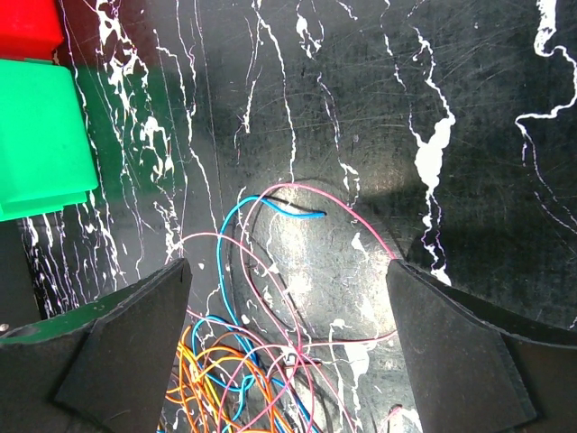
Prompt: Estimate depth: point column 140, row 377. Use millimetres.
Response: 99 mm

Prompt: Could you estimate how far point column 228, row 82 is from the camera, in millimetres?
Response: 195 mm

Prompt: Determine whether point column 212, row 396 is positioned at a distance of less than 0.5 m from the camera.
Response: yes

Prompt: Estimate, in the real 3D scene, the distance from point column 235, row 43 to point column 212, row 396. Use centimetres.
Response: 24.4 cm

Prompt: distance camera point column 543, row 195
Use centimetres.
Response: 12.2 cm

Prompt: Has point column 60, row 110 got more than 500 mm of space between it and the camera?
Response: no

